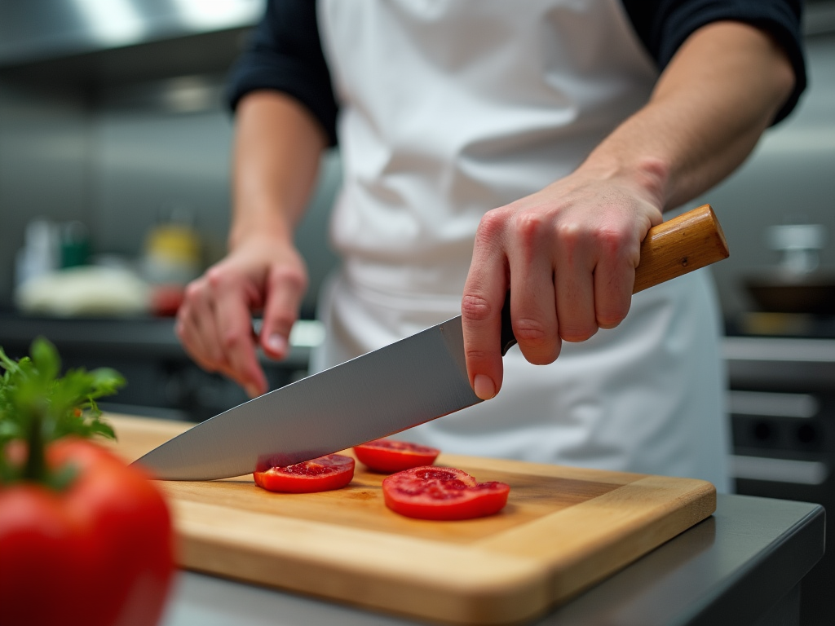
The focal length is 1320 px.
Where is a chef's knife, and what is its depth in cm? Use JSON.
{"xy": [386, 384], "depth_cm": 77.1}
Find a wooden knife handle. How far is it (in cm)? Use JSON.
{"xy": [664, 254], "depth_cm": 69.4}
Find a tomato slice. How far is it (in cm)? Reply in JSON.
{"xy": [443, 494], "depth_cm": 66.7}
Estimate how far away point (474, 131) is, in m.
0.99
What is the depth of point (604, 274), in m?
0.69
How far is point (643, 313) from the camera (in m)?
0.99
